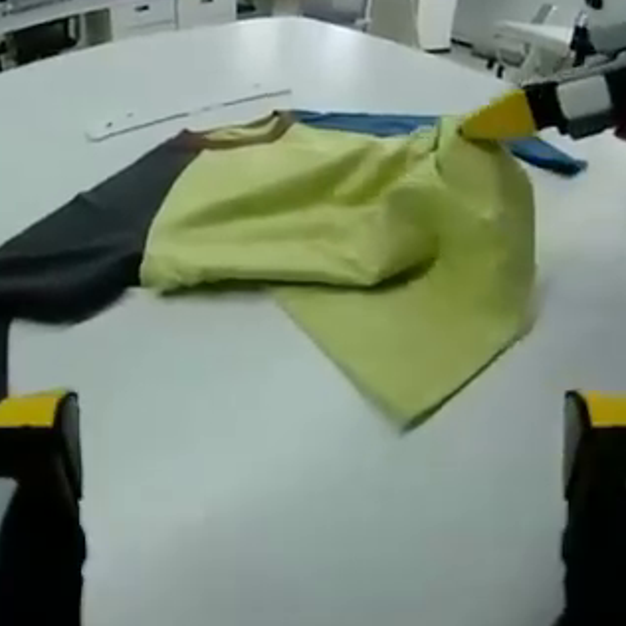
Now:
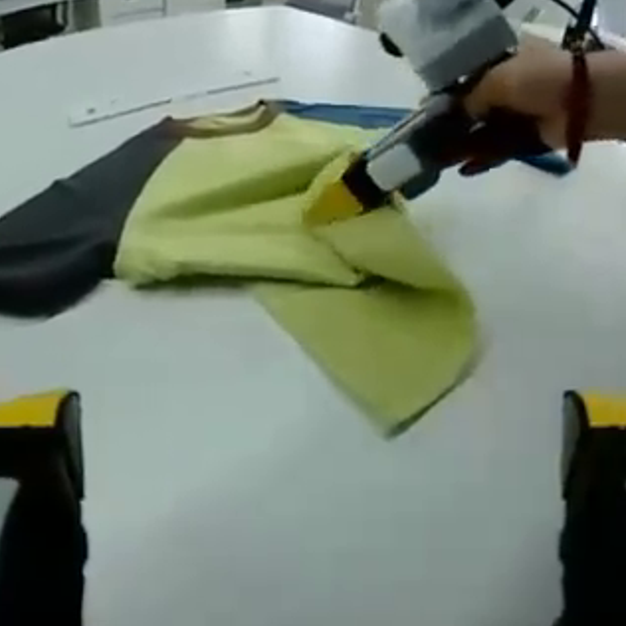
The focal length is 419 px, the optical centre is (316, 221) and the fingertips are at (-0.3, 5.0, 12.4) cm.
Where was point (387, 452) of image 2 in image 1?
[400, 448]
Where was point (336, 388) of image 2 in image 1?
[352, 387]
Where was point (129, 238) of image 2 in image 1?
[153, 247]
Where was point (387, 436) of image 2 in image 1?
[401, 432]
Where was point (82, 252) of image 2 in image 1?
[108, 263]
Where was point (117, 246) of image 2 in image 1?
[142, 255]
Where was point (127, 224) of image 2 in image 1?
[150, 234]
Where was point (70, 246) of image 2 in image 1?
[95, 257]
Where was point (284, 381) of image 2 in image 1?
[301, 381]
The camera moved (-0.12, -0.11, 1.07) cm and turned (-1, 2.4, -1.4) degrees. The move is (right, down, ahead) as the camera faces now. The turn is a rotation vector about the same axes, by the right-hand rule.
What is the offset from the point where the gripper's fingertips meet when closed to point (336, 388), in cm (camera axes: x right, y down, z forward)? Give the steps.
In image 1: (352, 387)
Lens distortion: small
With the camera's turn undone = (352, 387) rotated by (1, -2.4, 1.4) degrees = (330, 379)
Shift in y = 379 − 388 = -9 px, too small to triangulate
Depth by eye ≈ 20.4 cm
Right of the camera ≈ 1.0 cm
Down from the camera ≈ 8.7 cm
Offset = (right, down, depth) − fingertips = (1.0, 8.7, 20.4) − (-0.3, 5.0, 12.4) = (1.3, 3.7, 8.0) cm
Is that point where the fingertips would close? no
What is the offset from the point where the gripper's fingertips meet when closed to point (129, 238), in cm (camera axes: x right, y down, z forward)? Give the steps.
In image 1: (153, 247)
Lens distortion: too large to triangulate
Depth by eye ≈ 26.8 cm
Right of the camera ≈ -12.9 cm
Down from the camera ≈ 1.2 cm
Offset = (right, down, depth) − fingertips = (-12.9, 1.2, 26.8) − (-0.3, 5.0, 12.4) = (-12.6, -3.8, 14.4) cm
Is that point where the fingertips would close? no
